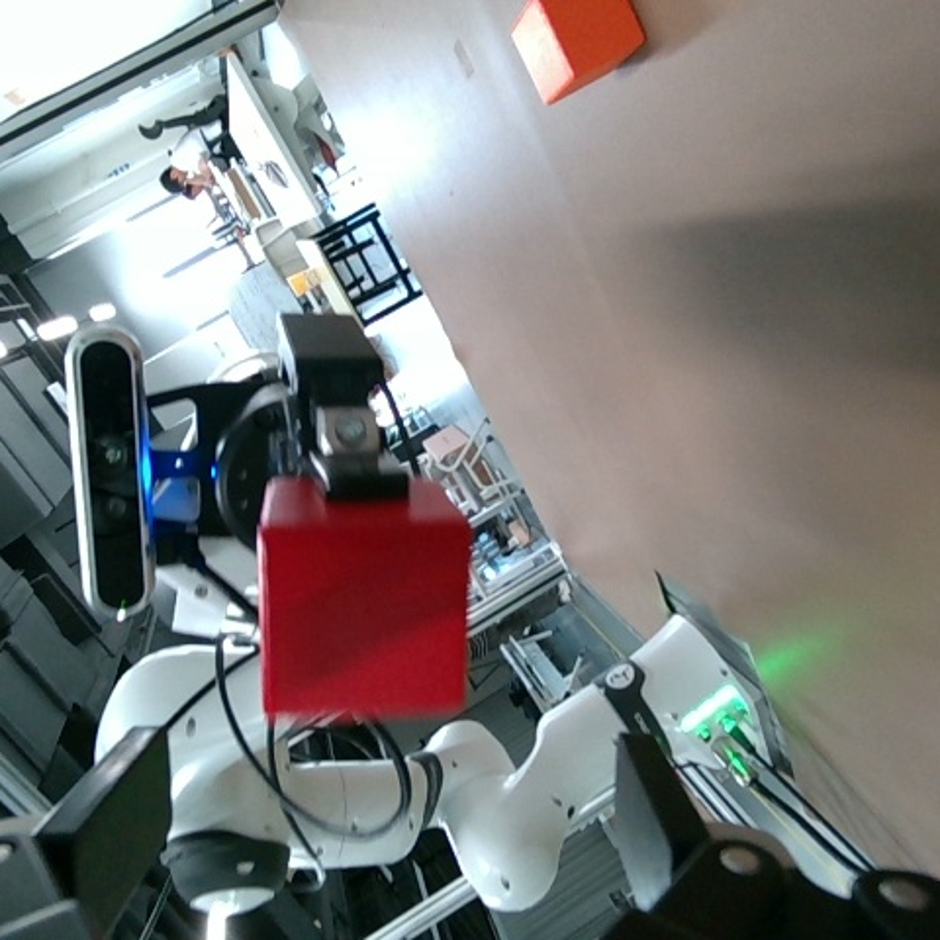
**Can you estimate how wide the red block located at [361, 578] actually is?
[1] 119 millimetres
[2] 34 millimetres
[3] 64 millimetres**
3

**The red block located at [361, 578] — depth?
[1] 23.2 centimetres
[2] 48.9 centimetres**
1

